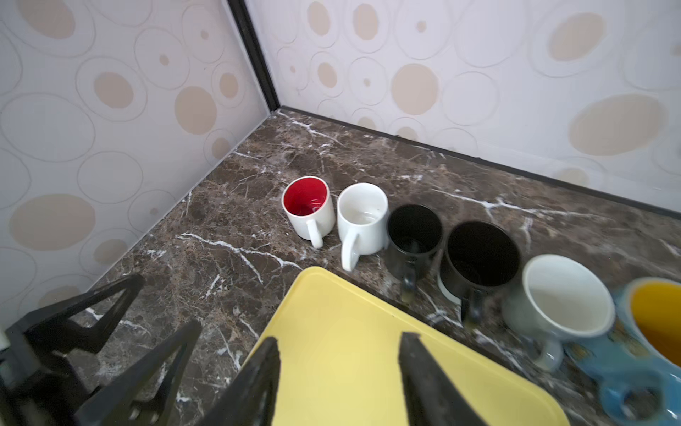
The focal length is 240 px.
(1) If the picture were flipped upside down, would the white mug near (363, 200) be above the blue mug near (618, 352)?
Solution: no
(2) If this image had been mistakenly mirrored left-to-right, on which side of the blue mug near (618, 352) would the white mug near (363, 200) appear, right or left?
Solution: right
(3) If you stood in front of the camera looking at it, would the blue mug near (618, 352) be on your left?
Solution: yes
(4) If a waterline drawn on the image rose steadily from its bottom edge, which of the blue mug near (618, 352) or the white mug near (363, 200) would it reach last?
Solution: the white mug
